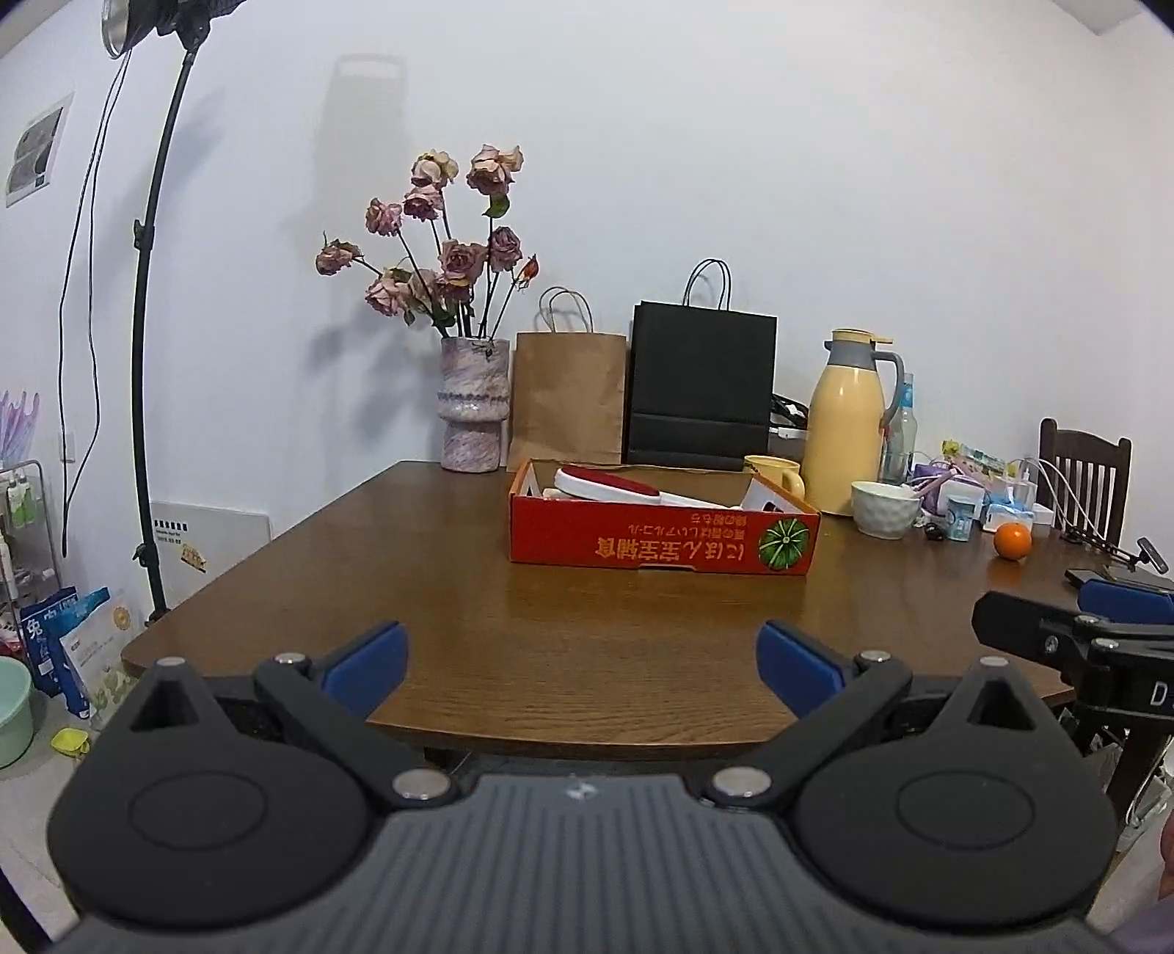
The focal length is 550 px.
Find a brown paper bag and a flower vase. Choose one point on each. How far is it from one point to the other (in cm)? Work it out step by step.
Brown paper bag: at (569, 376), depth ~ 98.4 cm
Flower vase: at (475, 365), depth ~ 91.6 cm
Offset in the image plane ~ 16.0 cm
Depth offset = 98.4 - 91.6 = 6.8 cm
Straight-line distance = sqrt(offset in the image plane**2 + depth offset**2) = sqrt(16.0**2 + 6.8**2) = 17.4 cm
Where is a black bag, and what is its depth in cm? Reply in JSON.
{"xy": [698, 365], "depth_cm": 93.1}
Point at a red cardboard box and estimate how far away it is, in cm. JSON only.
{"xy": [772, 534], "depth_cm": 55.1}
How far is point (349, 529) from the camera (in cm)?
61.2
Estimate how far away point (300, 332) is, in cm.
101.9
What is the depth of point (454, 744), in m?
0.29
